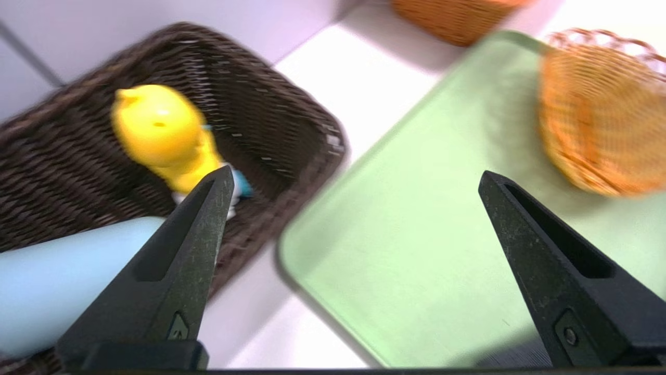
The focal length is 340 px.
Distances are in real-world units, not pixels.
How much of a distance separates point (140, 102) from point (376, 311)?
0.223 meters

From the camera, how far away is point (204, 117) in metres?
0.336

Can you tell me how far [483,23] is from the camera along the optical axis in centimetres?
35.4

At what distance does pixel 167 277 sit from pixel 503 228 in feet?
0.318

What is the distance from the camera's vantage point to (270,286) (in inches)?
11.13

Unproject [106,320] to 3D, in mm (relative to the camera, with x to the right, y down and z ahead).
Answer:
(-43, 25, 63)

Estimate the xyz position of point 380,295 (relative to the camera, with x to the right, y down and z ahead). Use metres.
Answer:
(0.039, 0.086, 0.272)

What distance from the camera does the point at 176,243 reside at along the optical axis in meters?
0.084

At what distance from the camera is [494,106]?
354mm

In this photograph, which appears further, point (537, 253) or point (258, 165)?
point (258, 165)

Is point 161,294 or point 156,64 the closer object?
point 161,294

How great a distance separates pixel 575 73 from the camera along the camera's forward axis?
0.339 metres

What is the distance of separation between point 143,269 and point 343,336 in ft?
0.707

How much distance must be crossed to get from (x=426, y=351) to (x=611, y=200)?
0.713 ft

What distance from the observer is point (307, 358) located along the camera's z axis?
0.256m

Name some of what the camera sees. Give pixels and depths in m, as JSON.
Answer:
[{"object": "green tray", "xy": [416, 235], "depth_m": 0.294}, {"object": "blue-grey cup", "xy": [56, 281], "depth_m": 0.205}, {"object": "yellow duck toy", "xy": [162, 136], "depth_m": 0.209}, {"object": "small round yellow wicker bowl", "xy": [604, 114], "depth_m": 0.323}]

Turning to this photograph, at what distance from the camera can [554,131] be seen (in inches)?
10.96

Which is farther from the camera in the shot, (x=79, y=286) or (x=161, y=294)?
(x=79, y=286)
